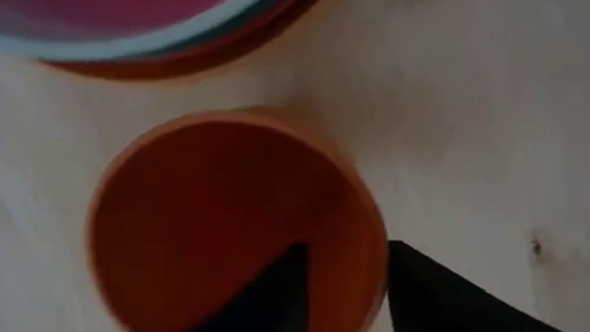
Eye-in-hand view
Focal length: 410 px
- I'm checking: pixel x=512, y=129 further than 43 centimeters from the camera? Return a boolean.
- False
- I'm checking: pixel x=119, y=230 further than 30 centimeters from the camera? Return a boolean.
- False
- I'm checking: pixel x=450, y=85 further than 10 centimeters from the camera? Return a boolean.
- True
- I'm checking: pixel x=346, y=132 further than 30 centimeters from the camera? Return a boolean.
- False
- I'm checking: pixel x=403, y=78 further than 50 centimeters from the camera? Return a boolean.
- False
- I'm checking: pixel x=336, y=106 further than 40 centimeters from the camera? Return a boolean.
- False
